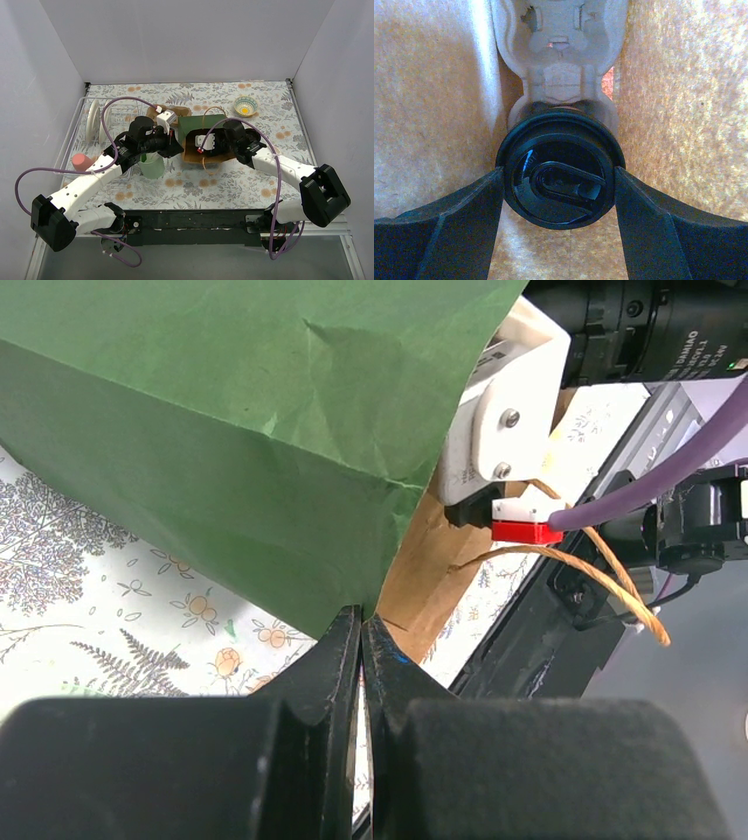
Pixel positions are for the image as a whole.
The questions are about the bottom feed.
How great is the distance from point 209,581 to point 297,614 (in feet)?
0.579

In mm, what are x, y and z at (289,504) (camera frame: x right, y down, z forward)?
(-20, -16, 120)

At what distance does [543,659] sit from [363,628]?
14.81 inches

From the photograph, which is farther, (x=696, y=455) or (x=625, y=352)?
(x=625, y=352)

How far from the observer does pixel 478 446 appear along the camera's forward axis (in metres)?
0.138

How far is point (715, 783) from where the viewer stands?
54.4cm

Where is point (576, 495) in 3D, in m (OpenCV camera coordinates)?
(0.233, -0.076, 0.502)

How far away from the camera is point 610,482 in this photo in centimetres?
53.0

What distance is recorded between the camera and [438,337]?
0.320 feet

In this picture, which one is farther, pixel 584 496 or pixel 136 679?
pixel 584 496

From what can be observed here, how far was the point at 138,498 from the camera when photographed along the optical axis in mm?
176

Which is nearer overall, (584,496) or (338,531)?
(338,531)

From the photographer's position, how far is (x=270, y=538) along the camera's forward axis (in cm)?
13.6

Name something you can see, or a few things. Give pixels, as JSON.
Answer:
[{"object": "twine handle", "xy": [610, 584]}]

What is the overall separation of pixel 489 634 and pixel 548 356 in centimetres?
32.3

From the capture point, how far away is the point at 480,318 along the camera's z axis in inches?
3.85

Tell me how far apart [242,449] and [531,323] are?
0.093 m

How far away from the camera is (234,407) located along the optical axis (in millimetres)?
114
